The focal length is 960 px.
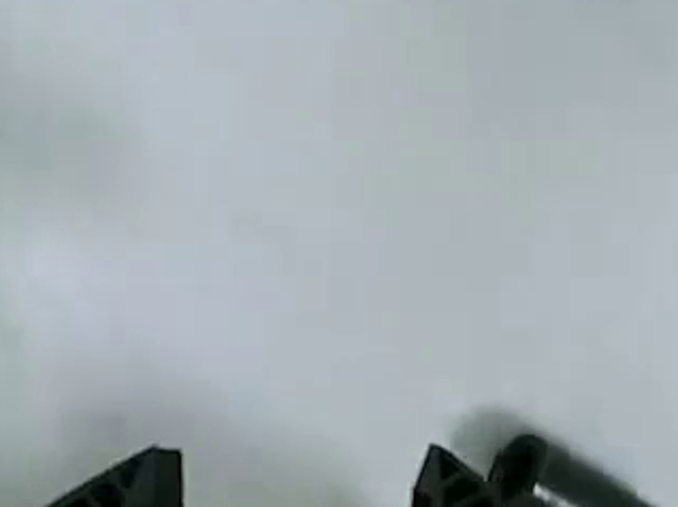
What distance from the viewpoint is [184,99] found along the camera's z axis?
0.174 m

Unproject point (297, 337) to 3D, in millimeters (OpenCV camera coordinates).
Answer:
(-8, 17, 191)

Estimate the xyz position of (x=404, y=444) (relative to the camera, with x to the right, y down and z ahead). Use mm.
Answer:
(14, 40, 201)

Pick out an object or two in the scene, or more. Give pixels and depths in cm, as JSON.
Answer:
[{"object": "sleeve", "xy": [580, 499], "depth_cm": 19.1}]

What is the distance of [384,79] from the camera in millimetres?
176

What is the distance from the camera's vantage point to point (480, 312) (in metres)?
0.192

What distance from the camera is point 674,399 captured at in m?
0.202

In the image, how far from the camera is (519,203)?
0.609 feet

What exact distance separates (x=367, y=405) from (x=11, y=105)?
9.1cm

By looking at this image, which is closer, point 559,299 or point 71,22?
point 71,22

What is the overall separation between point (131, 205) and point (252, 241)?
0.079 ft

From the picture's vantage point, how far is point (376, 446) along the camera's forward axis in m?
0.200

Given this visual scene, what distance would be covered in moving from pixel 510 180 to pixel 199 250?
59mm

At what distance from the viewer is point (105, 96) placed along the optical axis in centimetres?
17.2

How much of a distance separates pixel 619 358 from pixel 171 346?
8.9 centimetres

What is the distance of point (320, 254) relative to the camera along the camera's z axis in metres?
0.186

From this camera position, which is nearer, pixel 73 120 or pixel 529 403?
pixel 73 120
